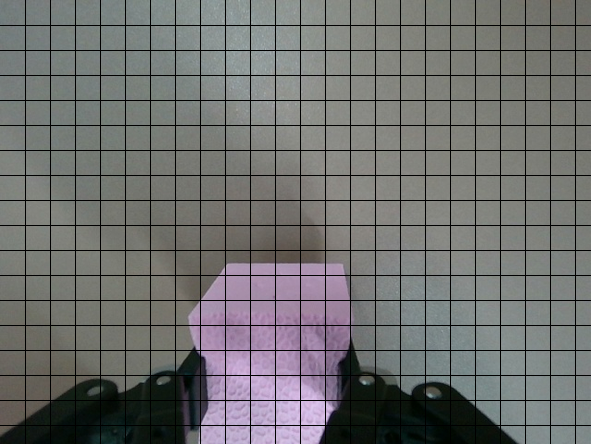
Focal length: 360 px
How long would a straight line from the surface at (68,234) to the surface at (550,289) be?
Between the surface at (68,234) and the surface at (550,289), the distance is 28.6 cm.
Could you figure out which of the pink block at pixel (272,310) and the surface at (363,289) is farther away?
In this photo, of the pink block at pixel (272,310) and the surface at (363,289), the more distant one is the surface at (363,289).
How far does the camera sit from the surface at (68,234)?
The depth of the surface at (68,234) is 20.9 cm.
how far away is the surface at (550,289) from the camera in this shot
In this image, the depth of the surface at (550,289) is roughly 20.9 cm.
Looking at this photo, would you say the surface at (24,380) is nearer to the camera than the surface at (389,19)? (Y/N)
N
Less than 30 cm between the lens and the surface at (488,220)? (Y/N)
Y
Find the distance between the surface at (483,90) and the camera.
The surface at (483,90) is at a depth of 19.3 cm.
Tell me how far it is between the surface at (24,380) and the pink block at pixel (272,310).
The segment joining the surface at (24,380) and the pink block at pixel (272,310) has a length of 20.1 cm.
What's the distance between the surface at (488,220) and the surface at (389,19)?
The distance separating the surface at (488,220) and the surface at (389,19) is roughly 12.3 cm.
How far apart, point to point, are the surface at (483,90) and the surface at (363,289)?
The real-world distance between the surface at (483,90) and the surface at (363,289) is approximately 12.8 cm.
